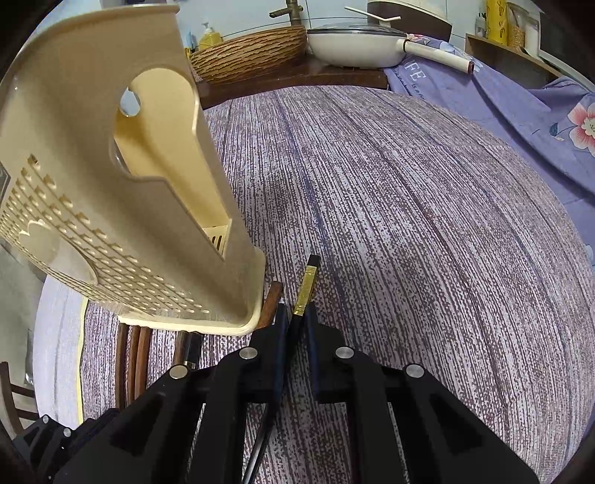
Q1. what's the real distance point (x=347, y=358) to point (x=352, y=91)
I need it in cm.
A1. ~41.5 centimetres

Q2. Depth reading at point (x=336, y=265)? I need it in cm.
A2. ~14.4 centimetres

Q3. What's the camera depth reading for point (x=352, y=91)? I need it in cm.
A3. ~32.5 centimetres

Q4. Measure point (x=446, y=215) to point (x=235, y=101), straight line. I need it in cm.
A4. ~41.2 centimetres

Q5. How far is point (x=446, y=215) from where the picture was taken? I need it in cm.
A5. ~15.2 centimetres

